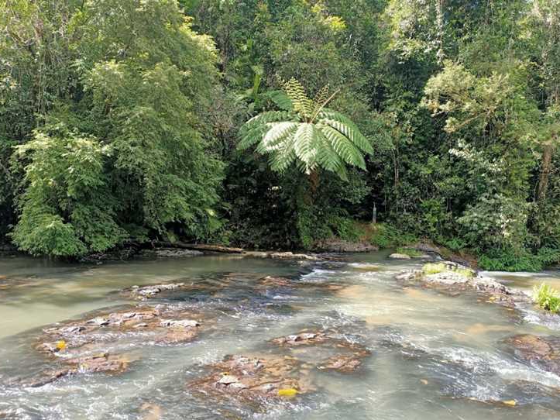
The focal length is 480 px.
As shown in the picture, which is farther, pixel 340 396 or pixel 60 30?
pixel 60 30

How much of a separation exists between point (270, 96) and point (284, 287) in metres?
6.99

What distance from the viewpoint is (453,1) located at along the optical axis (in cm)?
1505

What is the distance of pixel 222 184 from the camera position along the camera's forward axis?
13980 mm

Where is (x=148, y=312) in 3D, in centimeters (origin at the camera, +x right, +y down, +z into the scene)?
(-171, 134, 632)

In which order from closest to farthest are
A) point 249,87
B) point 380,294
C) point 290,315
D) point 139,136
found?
point 290,315 → point 380,294 → point 139,136 → point 249,87

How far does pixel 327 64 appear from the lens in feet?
47.9

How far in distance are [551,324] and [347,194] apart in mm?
8082

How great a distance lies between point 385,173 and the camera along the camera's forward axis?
1527 cm

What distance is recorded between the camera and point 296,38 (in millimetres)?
15711

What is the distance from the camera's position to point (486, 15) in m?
14.8

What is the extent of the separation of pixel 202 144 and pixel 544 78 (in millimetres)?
12548

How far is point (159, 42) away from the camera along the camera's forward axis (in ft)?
35.7

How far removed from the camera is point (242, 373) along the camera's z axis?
4408mm

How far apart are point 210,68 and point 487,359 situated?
950cm

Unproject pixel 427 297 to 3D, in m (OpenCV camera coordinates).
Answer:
(2.36, 1.40, 7.69)

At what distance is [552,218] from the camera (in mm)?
13549

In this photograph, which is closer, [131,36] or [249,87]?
[131,36]

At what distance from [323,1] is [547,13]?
7.80 m

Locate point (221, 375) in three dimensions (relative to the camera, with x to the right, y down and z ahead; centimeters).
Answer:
(-52, 149, 436)

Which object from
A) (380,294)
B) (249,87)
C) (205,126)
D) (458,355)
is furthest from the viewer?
(249,87)

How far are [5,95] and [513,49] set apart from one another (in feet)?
46.4

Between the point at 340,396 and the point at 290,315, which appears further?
the point at 290,315
